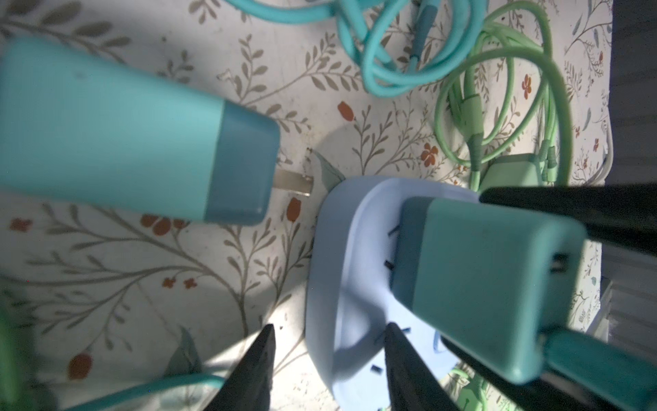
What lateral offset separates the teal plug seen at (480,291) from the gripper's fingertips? right 0.042 m
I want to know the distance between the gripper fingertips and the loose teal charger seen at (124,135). 0.089 m
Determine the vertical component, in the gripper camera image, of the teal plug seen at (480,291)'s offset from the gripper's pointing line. up 0.040 m
